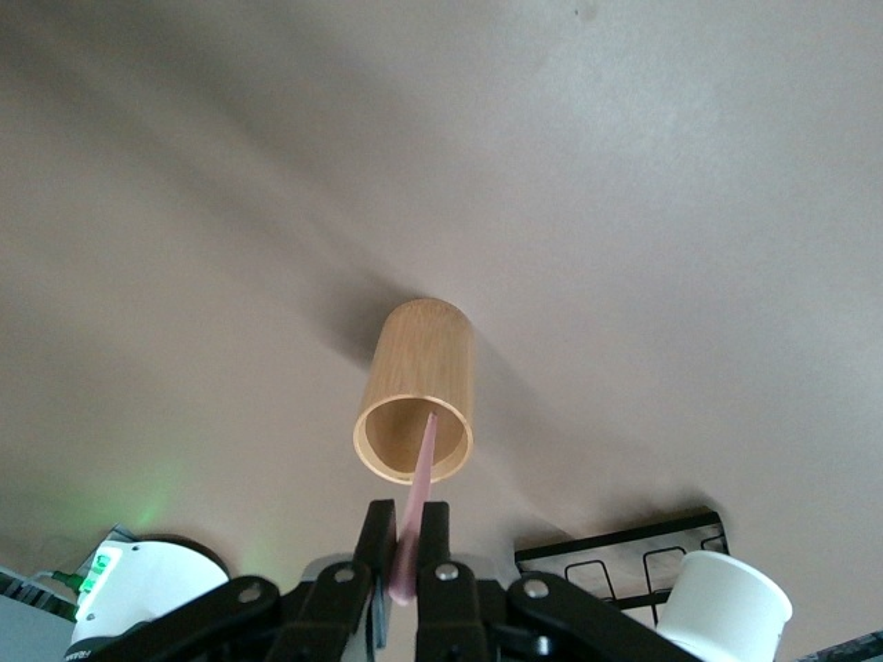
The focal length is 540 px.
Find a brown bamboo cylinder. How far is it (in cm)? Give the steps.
Position in the image: (421, 375)
Edges: (364, 390), (471, 392)
Apparent span = sqrt((471 - 364)**2 + (392 - 390)**2) = 107 px
Actual span ~ 7.3 cm
Distance = focal length * actual span / apparent span = 540 * 7.3 / 107 = 36.8 cm
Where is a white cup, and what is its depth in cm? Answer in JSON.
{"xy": [727, 613], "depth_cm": 43.9}
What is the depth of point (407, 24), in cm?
33.1
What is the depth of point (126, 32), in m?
0.343
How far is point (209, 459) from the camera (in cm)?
55.5
